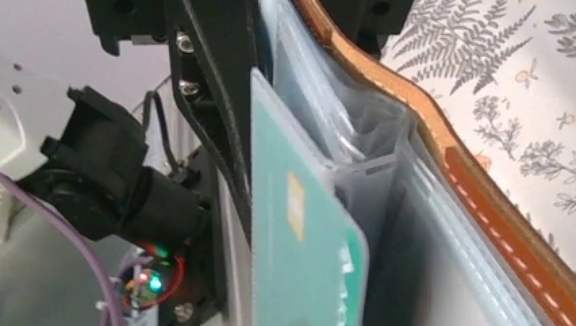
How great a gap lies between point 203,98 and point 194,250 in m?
0.314

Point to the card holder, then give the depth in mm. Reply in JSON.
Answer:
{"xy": [518, 265], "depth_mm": 69}

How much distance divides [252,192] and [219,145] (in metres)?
0.040

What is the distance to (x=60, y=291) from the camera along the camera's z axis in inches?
25.46

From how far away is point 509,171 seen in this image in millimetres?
318

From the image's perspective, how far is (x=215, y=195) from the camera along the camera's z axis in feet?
1.693

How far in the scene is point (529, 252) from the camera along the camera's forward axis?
7.0 centimetres

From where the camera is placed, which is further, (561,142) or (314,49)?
(561,142)

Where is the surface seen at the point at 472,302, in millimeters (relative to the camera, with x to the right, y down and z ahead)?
(24, 18, 72)

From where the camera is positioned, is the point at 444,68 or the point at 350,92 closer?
the point at 350,92

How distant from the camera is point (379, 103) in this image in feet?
0.307

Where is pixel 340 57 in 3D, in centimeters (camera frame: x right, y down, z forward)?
(0.9, -1.9, 10.4)

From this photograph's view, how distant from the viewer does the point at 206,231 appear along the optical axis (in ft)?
1.589

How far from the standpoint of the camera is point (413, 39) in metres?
0.451

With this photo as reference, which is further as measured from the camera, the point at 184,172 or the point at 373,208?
the point at 184,172

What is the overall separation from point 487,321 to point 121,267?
54.7 centimetres

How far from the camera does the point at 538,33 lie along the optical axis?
36.1 cm
